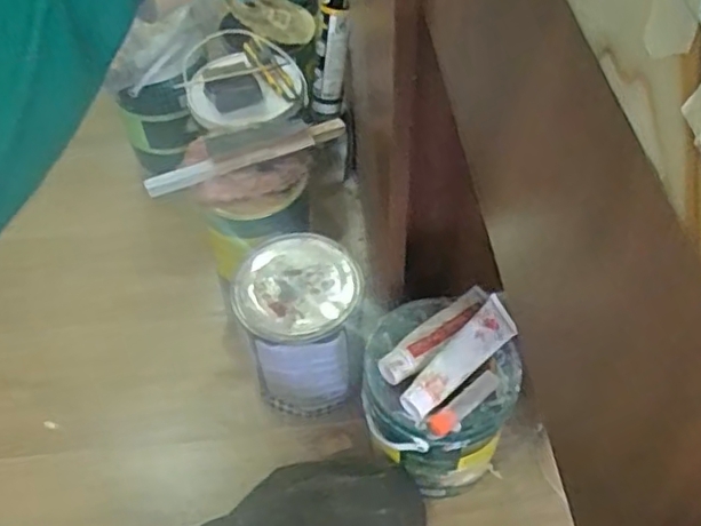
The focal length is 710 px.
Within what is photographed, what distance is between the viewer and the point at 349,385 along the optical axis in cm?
93.1

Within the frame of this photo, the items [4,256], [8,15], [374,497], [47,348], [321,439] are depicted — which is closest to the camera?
[8,15]

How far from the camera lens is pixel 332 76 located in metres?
1.145

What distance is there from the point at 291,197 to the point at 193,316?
26.9cm

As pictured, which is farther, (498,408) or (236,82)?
(236,82)

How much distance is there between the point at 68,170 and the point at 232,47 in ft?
1.285

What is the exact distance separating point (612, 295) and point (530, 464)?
49.8cm

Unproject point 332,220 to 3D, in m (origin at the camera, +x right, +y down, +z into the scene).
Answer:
(-0.031, -0.074, 1.215)

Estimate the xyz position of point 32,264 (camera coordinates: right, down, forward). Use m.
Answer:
(-0.518, 0.003, 1.153)

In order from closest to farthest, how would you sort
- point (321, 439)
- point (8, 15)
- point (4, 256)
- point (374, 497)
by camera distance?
point (8, 15)
point (374, 497)
point (321, 439)
point (4, 256)

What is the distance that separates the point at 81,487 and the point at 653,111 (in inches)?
35.12

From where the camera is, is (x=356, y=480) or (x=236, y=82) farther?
(x=236, y=82)

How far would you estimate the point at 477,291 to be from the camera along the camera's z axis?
2.705 feet

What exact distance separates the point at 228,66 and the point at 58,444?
58.9 cm

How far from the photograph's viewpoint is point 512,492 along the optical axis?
896 millimetres

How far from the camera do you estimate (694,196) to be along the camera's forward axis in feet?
0.619

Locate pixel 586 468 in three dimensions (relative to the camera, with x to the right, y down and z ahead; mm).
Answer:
(160, 139, 482)

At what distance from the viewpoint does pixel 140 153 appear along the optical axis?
1.235 metres

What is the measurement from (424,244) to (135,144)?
54.2cm

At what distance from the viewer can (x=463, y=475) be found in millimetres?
839

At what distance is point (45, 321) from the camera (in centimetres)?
108.4

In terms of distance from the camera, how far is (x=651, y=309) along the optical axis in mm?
460
